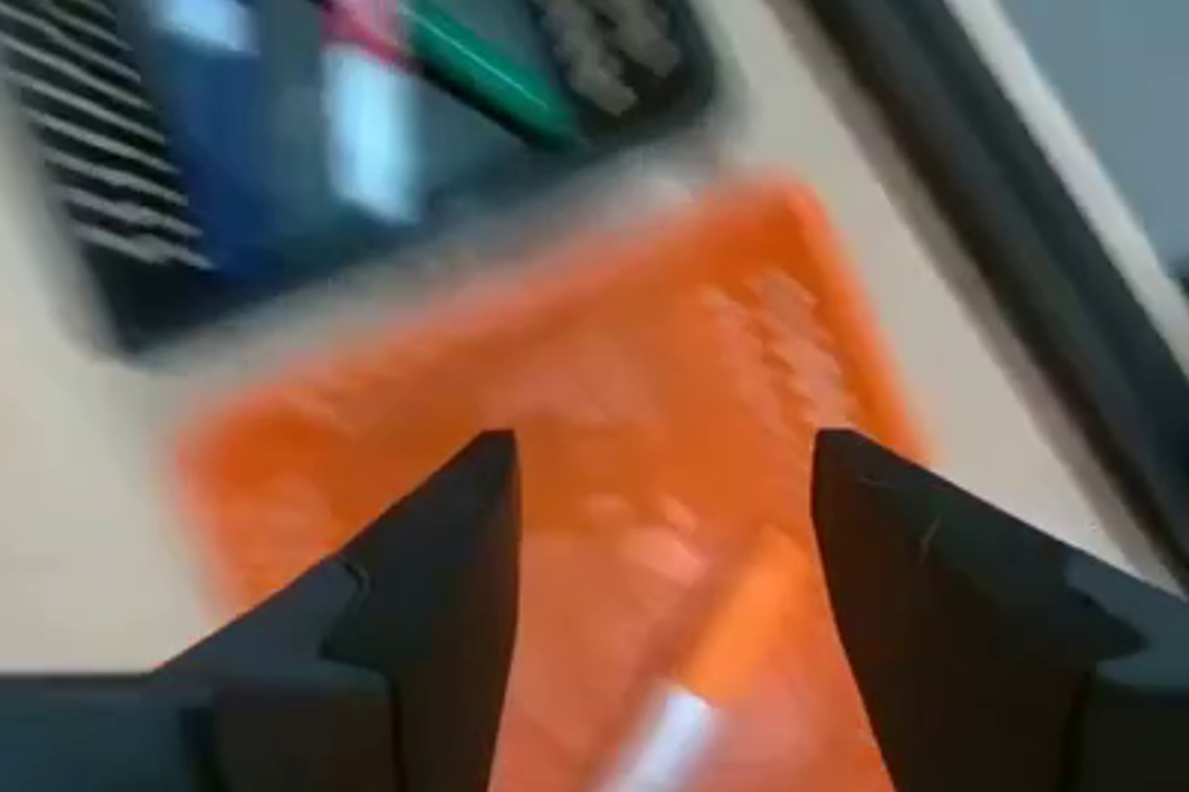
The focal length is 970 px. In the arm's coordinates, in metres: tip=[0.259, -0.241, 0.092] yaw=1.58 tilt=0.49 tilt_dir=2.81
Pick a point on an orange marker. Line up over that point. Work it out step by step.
Orange marker: at (721, 664)
Spot straight below the gripper: (539, 424)
Gap right in the picture: about 0.040 m
Gap up in the picture: about -0.051 m
Picture right, in the arm's axes = (cos(yaw), sin(yaw)) = (cos(1.58), sin(1.58)) = (-0.009, 1.000)
Picture up, in the arm's axes = (-sin(yaw), cos(yaw)) = (-1.000, -0.009)
Move = gap right * picture right + gap up * picture up = 0.040 * (-0.009, 1.000) + (-0.051) * (-1.000, -0.009) = (0.051, 0.040) m
Target = tip + move = (0.259, -0.241) + (0.051, 0.040) = (0.310, -0.201) m
Length of the move = sqrt(0.051^2 + 0.040^2) = 0.065 m
Lined up to begin with (within 0.02 m)? 0.065 >= 0.02, so no
